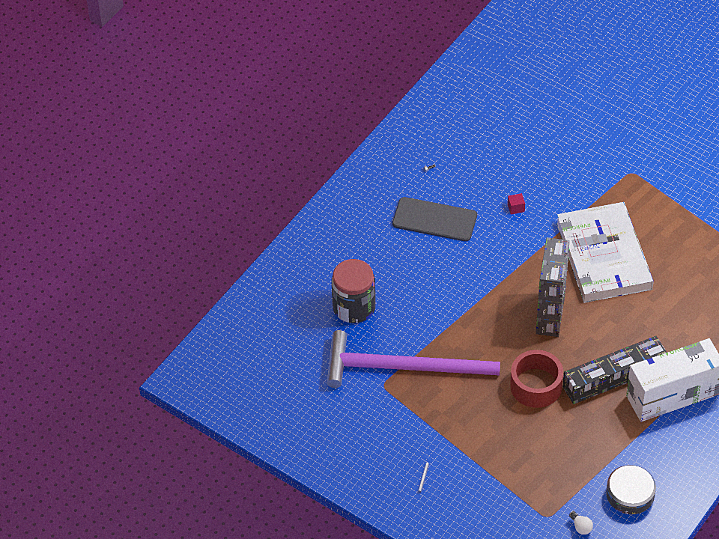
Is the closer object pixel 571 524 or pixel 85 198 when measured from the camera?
pixel 571 524

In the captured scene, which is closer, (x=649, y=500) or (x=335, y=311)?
(x=649, y=500)

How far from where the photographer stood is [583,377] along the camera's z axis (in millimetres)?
4166

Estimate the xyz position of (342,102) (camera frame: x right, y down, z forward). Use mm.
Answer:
(-42, -422, 5857)

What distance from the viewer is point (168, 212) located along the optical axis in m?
5.655

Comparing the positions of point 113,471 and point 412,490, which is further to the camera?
point 113,471

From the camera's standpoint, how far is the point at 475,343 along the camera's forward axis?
4.277 meters

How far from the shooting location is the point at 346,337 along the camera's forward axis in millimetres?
4272

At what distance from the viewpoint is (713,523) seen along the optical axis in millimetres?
5101

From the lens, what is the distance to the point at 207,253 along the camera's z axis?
18.300 ft

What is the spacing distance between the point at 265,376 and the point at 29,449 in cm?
118.0

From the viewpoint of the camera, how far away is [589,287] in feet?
14.154

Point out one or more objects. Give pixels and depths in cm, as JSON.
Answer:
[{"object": "hammer", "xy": [398, 362], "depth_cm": 422.7}]

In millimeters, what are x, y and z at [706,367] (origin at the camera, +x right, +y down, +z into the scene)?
(615, 173, 4116)

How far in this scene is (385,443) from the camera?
4.152 metres

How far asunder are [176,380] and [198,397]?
56 millimetres

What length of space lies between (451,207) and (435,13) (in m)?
1.667

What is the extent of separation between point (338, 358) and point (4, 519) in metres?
1.244
